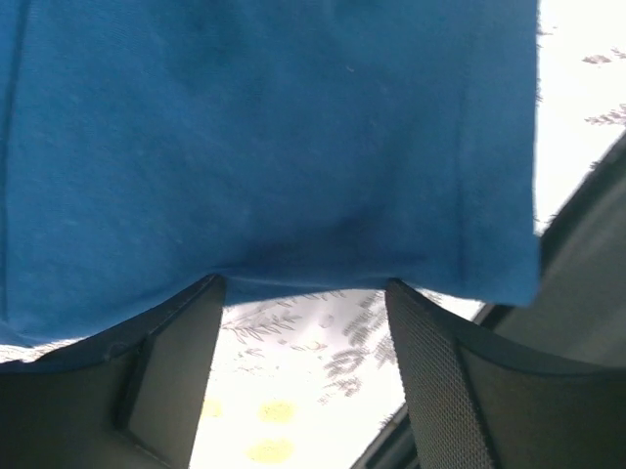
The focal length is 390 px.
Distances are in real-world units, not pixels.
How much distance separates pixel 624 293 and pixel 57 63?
0.766 feet

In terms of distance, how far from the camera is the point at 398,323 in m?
0.125

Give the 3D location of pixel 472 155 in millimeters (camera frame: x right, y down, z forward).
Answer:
(55, -27, 126)

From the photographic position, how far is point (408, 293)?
0.120 m

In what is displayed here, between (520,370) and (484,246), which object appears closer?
(520,370)

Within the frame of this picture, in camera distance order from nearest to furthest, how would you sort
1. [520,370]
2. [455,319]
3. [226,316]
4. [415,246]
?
[520,370]
[455,319]
[415,246]
[226,316]

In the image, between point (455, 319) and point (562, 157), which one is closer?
point (455, 319)

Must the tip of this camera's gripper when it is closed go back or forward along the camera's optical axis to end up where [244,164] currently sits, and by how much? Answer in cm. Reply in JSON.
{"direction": "back", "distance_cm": 2.2}

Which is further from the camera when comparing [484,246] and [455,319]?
[484,246]

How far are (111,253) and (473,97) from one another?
0.449ft

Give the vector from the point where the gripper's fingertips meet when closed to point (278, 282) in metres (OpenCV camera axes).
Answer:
(-0.009, 0.000, 0.002)

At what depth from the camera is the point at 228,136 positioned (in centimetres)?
12.3

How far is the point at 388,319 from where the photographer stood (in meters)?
0.140

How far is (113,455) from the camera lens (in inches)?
2.78

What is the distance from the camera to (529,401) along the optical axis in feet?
0.172

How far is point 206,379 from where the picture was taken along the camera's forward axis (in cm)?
12.7

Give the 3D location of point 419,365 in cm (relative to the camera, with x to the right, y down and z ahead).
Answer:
(3.1, 3.4, 10.3)

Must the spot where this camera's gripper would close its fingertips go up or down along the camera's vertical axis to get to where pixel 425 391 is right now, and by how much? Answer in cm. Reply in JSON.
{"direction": "down", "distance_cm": 2.1}

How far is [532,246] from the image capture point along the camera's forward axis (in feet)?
0.459

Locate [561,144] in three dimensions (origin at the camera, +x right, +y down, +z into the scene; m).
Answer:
(0.087, -0.032, 0.129)

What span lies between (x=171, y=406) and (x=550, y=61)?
145 mm

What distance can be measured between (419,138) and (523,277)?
0.223ft

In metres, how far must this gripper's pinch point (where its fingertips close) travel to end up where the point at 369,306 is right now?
0.036

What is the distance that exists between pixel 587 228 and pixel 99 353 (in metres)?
0.170

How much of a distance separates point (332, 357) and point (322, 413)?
47mm

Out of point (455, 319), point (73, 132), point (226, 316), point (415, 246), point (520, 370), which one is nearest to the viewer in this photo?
point (520, 370)

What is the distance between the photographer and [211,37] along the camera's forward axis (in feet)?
0.350
